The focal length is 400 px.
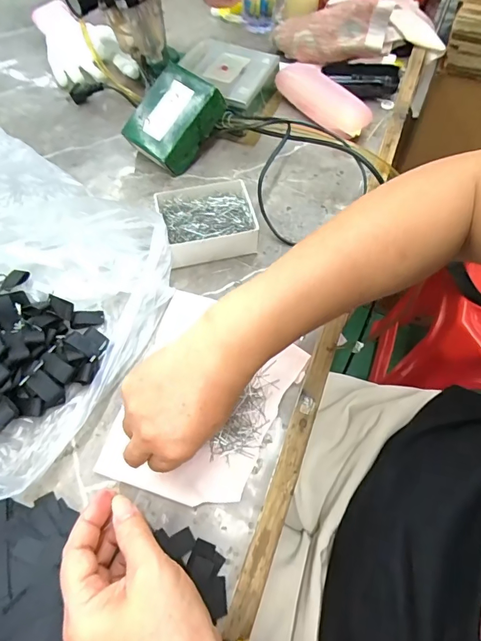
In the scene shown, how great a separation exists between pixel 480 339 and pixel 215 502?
480 millimetres

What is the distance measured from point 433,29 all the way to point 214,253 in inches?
20.36

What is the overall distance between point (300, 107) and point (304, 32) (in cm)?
13.2

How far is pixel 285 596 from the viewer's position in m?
0.361

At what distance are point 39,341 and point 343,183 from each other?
391mm

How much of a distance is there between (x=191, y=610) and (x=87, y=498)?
146mm

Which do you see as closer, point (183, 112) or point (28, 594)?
point (28, 594)

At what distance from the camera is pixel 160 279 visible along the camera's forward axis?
15.74 inches

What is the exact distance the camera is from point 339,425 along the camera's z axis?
1.388 feet

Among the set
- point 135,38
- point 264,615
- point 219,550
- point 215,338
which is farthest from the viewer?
point 135,38

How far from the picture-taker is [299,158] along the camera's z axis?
528 mm

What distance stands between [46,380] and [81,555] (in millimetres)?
159

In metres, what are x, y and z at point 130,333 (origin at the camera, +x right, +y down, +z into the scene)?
(-0.104, 0.012, 0.381)

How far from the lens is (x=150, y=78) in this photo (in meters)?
0.550

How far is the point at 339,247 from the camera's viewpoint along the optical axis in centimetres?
27.3

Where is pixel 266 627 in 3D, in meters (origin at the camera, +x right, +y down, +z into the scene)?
(0.023, 0.266, 0.349)

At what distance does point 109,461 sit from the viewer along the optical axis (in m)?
0.337

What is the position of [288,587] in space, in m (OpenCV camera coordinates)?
(0.043, 0.243, 0.366)

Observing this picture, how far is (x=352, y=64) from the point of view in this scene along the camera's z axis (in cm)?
58.1

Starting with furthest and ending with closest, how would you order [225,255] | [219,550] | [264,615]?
1. [225,255]
2. [264,615]
3. [219,550]

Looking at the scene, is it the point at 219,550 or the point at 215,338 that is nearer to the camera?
the point at 215,338

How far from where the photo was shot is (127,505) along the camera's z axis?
26.8 centimetres

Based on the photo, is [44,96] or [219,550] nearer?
[219,550]
